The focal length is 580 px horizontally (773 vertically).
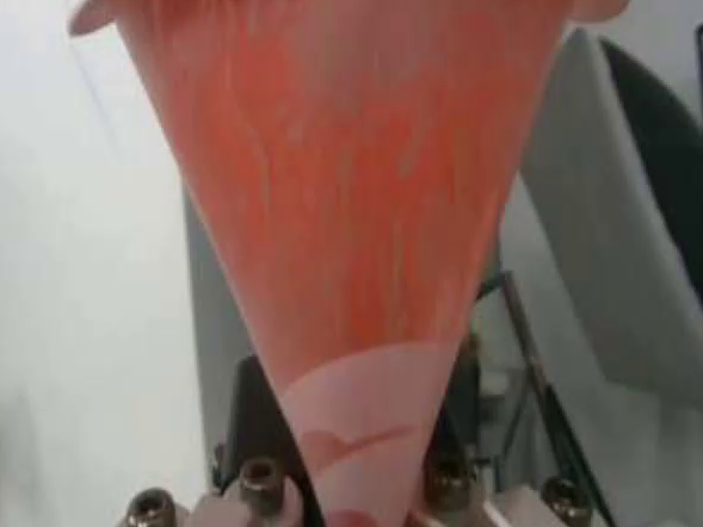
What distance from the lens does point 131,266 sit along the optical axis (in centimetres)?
66.3

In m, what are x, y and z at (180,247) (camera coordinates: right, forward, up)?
(-0.193, 0.638, 0.014)

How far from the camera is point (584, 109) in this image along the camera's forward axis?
51.18 inches

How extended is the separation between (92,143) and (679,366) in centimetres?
128.3

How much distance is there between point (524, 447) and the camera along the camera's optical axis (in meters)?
2.49

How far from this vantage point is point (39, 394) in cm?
72.3

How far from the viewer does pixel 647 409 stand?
2.43 m

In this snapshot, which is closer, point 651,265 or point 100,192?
point 100,192

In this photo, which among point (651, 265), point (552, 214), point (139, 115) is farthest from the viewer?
point (552, 214)

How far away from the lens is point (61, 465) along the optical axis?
71.4cm

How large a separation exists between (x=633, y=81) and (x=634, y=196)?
18.2 cm

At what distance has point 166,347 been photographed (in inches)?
25.49

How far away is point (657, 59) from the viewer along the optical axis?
2.39m

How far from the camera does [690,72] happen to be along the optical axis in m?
2.35

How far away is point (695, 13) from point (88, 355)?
7.961ft

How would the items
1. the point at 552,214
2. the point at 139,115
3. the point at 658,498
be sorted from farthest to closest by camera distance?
the point at 658,498, the point at 552,214, the point at 139,115

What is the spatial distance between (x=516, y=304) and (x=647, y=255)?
1.19 metres

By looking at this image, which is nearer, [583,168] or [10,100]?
[10,100]

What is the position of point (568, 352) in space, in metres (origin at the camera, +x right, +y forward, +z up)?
(0.899, 2.544, -0.283)

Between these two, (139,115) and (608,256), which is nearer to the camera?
(139,115)

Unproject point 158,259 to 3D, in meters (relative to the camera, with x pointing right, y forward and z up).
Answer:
(-0.224, 0.649, 0.004)

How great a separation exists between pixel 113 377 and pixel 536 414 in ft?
7.04

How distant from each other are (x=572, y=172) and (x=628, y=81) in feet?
0.67
